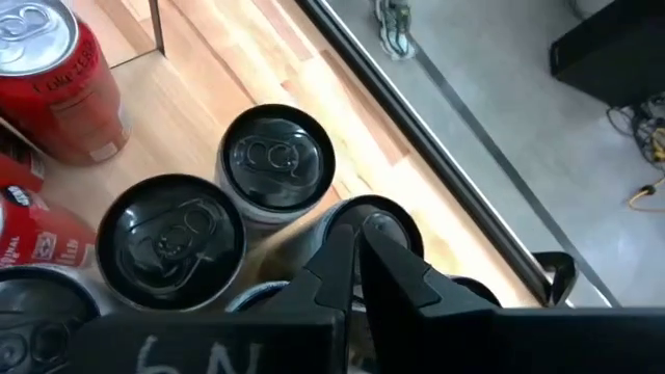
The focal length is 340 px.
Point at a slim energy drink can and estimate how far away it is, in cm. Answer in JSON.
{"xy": [275, 155], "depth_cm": 16.0}
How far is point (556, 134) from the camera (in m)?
1.921
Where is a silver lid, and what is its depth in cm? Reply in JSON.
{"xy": [37, 21], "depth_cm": 16.8}
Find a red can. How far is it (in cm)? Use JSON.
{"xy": [60, 107], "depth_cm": 18.2}
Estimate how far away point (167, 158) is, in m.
0.291
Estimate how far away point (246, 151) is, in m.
0.155
